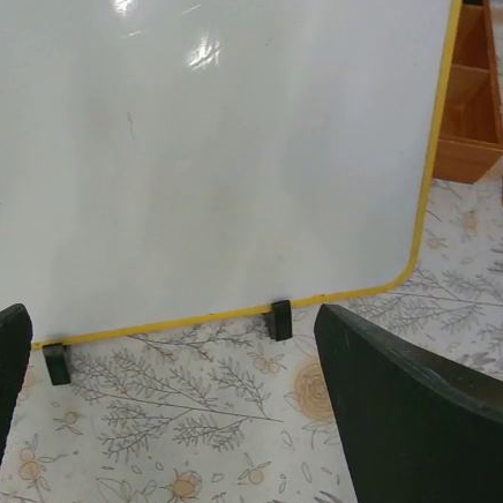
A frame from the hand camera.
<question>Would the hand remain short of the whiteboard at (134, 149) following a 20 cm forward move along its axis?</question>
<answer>No</answer>
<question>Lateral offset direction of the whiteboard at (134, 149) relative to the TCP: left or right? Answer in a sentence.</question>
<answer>Relative to the end effector, the whiteboard at (134, 149) falls on the left.</answer>
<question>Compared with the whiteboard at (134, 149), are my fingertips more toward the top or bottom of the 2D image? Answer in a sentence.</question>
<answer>The fingertips are closer to the bottom edge than the whiteboard at (134, 149).</answer>
